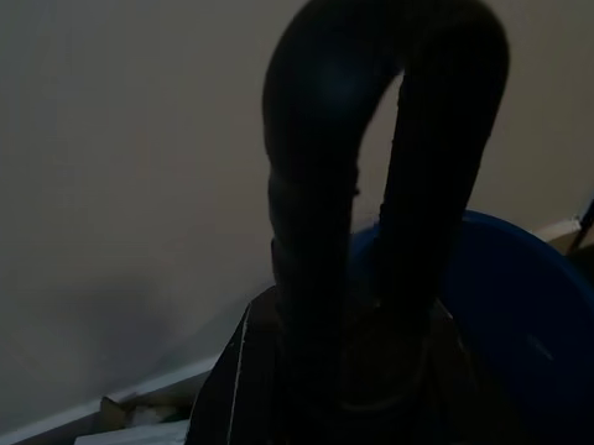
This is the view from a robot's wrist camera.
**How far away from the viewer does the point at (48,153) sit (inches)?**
14 inches

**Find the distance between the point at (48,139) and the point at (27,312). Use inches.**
8 inches

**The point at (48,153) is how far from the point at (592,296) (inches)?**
19 inches

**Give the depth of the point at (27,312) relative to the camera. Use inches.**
19 inches

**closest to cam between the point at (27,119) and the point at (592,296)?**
the point at (27,119)

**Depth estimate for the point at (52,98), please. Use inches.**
13 inches

